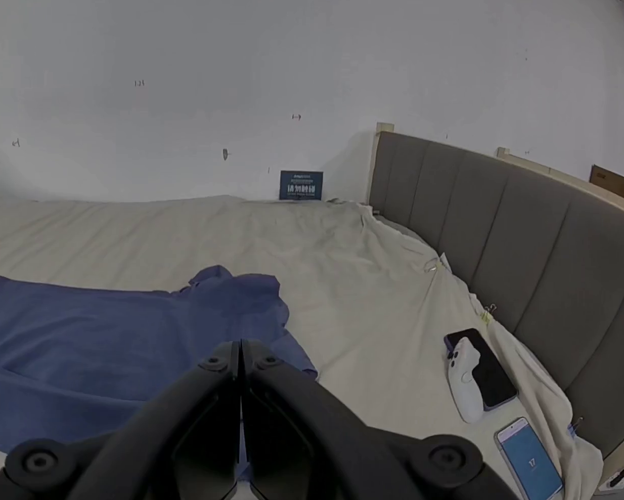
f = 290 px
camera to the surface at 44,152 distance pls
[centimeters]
77.6
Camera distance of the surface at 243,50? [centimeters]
85.1
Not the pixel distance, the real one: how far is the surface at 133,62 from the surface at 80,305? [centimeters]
90.4
